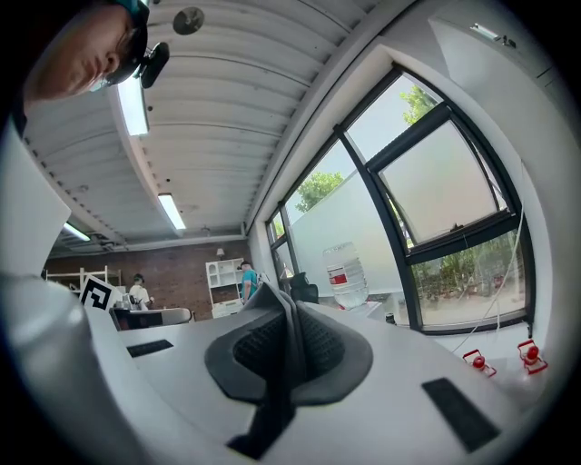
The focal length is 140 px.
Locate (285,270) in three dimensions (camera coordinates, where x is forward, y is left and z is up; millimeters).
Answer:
(3186, 172, -853)

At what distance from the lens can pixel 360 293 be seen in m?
0.81

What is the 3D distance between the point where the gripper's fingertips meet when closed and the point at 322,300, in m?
2.31

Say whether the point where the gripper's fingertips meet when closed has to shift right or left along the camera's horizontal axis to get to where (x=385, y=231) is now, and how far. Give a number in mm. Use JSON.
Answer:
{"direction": "right", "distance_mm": 790}

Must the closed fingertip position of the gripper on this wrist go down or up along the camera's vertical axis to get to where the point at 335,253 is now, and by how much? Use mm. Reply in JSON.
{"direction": "down", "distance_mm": 85}

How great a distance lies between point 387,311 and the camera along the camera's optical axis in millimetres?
1194

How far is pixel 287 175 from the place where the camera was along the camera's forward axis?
2.14 metres

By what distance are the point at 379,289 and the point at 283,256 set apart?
2235 millimetres

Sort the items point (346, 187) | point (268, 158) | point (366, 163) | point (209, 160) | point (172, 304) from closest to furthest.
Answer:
point (366, 163) → point (346, 187) → point (209, 160) → point (268, 158) → point (172, 304)

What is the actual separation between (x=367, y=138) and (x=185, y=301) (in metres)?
5.13

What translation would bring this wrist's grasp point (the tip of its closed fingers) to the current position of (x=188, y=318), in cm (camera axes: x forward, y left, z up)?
(7.2, 17.1, -9.1)

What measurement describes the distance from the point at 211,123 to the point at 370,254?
240.2 cm

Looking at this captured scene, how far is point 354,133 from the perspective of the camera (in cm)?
128.7

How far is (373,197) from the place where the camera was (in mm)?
1103

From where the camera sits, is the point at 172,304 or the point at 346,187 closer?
the point at 346,187

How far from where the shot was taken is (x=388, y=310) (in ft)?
3.89

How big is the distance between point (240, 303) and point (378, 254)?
143.05 inches

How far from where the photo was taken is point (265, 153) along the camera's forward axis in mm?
1987

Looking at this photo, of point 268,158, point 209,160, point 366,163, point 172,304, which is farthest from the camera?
point 172,304

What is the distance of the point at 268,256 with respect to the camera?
3.45 metres

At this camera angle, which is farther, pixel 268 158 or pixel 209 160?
pixel 268 158

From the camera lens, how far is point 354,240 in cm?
149.1

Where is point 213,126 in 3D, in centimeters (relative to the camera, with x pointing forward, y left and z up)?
(130.3, 98.0, 133.6)

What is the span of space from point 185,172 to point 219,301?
11.064 feet

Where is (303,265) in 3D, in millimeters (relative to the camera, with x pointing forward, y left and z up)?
(2445, -197, -570)

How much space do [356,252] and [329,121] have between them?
151.9cm
